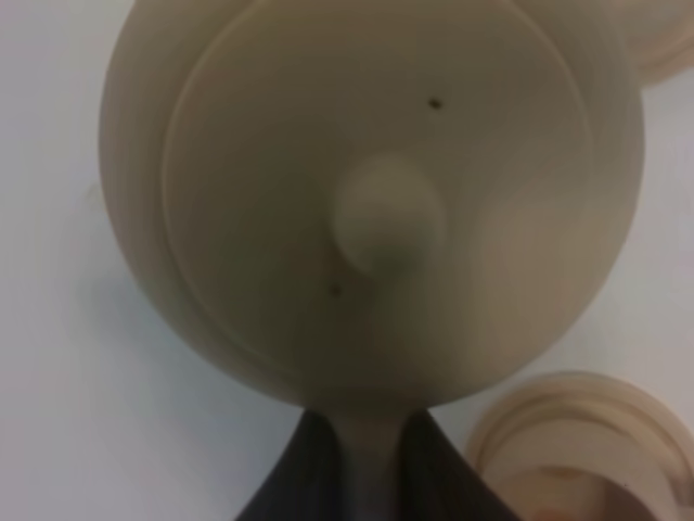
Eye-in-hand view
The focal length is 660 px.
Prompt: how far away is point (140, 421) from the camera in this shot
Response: I'd estimate 30 cm.

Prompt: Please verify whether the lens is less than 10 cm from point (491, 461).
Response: No.

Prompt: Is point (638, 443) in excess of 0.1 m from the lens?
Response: Yes.

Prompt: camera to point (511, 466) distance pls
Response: Roughly 23 cm.

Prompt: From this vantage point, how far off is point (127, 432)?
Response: 30 cm.

